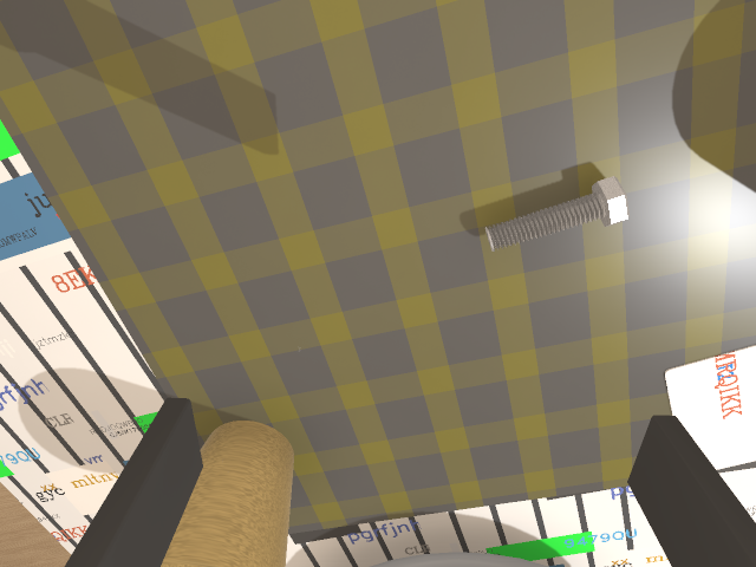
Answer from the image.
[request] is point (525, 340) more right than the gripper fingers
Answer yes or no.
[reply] yes
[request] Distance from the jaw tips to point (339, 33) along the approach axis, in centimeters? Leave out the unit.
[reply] 12.7
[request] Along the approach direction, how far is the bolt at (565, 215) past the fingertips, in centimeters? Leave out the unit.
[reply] 11.3
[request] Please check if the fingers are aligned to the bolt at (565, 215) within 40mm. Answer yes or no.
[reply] no
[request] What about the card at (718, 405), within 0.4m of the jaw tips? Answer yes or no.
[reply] yes
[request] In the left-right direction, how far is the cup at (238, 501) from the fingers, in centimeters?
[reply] left by 7.8
